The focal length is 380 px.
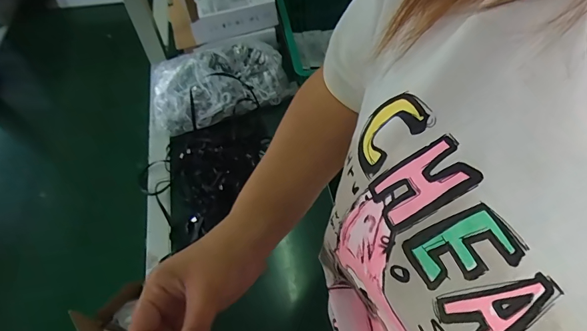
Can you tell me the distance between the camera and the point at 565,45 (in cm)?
16.0

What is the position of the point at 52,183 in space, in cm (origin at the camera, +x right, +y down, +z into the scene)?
(-59.3, 4.3, 93.3)

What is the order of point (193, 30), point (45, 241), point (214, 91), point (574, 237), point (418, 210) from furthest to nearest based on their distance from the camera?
point (45, 241), point (193, 30), point (214, 91), point (418, 210), point (574, 237)

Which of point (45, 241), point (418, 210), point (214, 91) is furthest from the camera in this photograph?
point (45, 241)

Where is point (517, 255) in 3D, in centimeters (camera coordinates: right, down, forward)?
(10.2, 4.1, 17.3)

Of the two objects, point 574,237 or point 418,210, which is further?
point 418,210

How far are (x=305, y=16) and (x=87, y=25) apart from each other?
0.662m

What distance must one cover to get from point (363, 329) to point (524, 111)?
0.665 feet

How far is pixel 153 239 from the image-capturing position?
66.9cm

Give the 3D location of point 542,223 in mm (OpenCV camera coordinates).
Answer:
(112, 26, 170)

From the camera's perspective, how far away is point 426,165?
201 millimetres

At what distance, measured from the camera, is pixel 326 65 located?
1.285ft

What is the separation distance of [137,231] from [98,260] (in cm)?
12.9

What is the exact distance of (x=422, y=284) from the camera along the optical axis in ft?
0.643

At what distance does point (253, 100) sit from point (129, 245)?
1.999 feet

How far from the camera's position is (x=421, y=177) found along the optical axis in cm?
20.2

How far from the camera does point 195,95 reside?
776 mm

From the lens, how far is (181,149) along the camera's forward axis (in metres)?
0.768

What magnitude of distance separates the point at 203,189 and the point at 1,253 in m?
0.623

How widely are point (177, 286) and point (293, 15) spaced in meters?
0.992

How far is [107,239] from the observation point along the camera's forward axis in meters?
1.058

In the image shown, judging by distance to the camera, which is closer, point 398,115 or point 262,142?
point 398,115

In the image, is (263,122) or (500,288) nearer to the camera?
(500,288)
